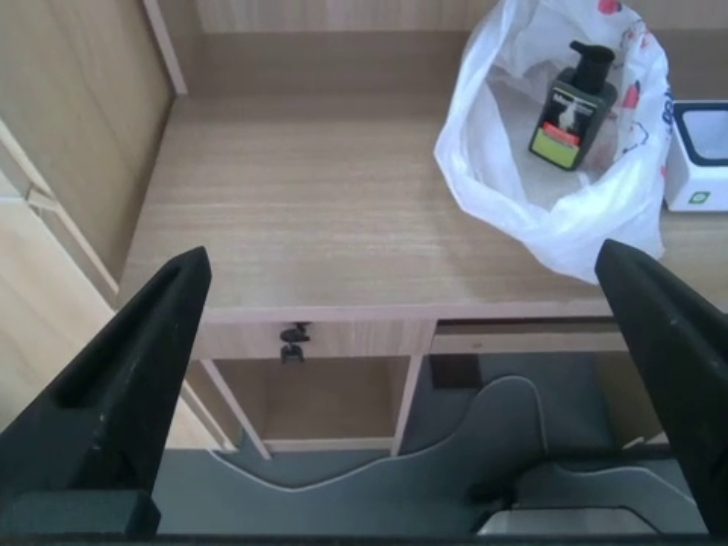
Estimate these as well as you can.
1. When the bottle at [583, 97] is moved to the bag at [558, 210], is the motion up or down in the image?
down
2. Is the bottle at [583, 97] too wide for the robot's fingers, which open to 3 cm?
yes
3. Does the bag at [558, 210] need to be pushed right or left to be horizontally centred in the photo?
left
